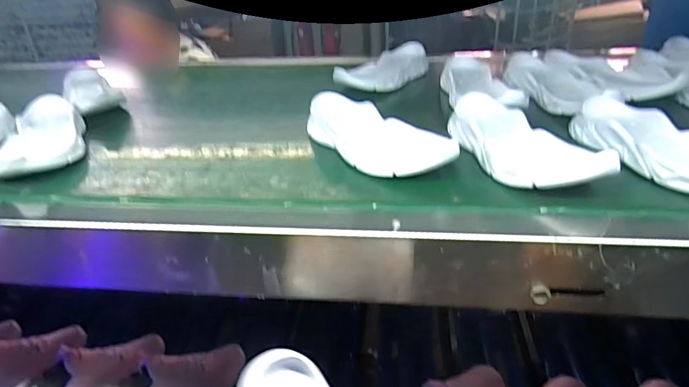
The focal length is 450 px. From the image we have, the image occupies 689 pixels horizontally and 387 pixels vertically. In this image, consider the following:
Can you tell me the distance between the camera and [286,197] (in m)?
0.455

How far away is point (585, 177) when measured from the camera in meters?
0.407

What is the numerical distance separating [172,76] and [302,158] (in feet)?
1.500

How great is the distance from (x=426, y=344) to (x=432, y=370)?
4.4 cm

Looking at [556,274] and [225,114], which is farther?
[225,114]

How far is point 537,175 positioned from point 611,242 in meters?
0.094

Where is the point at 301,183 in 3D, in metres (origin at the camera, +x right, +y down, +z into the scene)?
(-0.045, -0.011, 0.481)

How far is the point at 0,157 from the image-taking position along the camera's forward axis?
518 mm

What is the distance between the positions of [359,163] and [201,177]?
17.8cm

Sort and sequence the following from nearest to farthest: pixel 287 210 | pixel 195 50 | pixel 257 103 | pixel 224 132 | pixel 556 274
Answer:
pixel 556 274, pixel 287 210, pixel 224 132, pixel 257 103, pixel 195 50

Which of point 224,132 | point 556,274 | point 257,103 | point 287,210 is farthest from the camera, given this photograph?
point 257,103

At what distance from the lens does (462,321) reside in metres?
0.823

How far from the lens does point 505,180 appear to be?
0.456m

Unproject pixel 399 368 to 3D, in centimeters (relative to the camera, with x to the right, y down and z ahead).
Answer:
(9.8, 31.6, 81.7)

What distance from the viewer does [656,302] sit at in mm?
378

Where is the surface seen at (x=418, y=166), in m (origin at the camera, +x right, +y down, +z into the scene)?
(0.077, -0.028, 0.472)

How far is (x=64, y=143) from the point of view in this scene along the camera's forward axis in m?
0.569

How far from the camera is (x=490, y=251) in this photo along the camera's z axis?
0.391 metres

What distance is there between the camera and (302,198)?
0.452m

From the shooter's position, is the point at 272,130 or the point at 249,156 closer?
the point at 249,156

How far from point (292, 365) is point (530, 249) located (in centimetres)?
22.5

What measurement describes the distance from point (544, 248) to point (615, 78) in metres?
0.442

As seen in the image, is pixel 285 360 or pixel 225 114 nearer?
pixel 285 360
